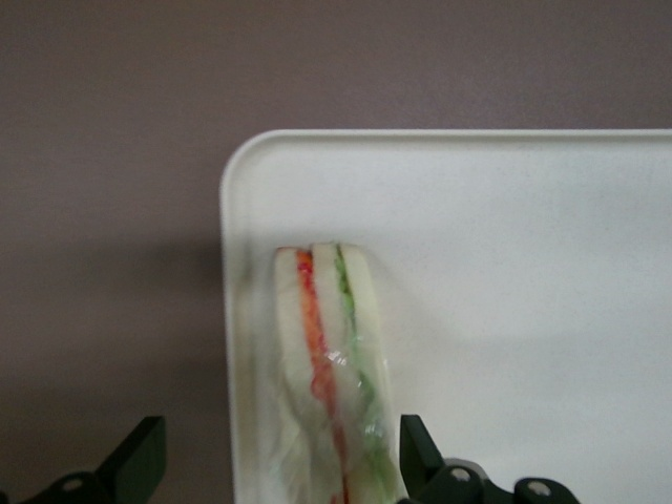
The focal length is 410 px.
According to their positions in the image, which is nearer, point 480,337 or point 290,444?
point 290,444

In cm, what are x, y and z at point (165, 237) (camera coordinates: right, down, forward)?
(-10.2, -1.1, 23.7)

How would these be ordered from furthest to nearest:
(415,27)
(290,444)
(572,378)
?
(572,378) > (415,27) > (290,444)

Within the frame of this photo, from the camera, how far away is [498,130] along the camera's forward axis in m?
0.225

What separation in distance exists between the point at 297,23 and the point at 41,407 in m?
0.277

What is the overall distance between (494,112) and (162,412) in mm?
265

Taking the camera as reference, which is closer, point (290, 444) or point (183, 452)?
point (290, 444)

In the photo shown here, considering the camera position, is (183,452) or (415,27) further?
(183,452)

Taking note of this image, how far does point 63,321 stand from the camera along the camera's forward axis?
0.245m

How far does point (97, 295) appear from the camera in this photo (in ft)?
0.797

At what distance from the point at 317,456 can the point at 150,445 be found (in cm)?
6.4

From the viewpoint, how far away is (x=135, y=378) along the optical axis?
0.818 feet

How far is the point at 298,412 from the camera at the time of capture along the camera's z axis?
167mm

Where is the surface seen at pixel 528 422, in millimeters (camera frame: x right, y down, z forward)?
(115, 100, 246)

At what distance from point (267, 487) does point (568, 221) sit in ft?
0.795

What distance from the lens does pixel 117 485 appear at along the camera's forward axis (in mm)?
107

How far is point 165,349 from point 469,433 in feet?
0.631

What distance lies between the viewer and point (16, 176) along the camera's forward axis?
0.235 m

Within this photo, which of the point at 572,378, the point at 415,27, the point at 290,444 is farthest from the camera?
the point at 572,378

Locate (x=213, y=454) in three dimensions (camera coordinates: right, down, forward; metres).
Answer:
(-0.079, 0.124, 0.255)

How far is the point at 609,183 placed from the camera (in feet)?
0.745

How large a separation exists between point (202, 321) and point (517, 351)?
7.42 inches

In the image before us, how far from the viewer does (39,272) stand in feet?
0.793
